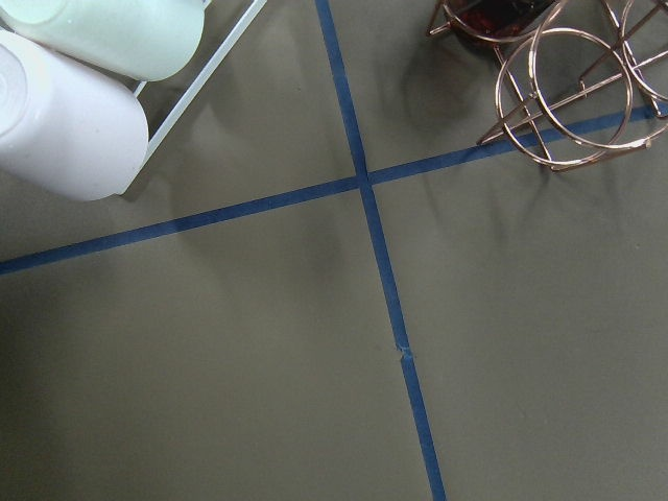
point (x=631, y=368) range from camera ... 0.37 m.
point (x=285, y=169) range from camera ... 0.37 m.
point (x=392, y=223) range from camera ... 0.37 m.
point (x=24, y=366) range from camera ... 0.38 m.
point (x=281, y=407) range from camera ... 0.38 m.
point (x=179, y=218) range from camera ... 0.37 m.
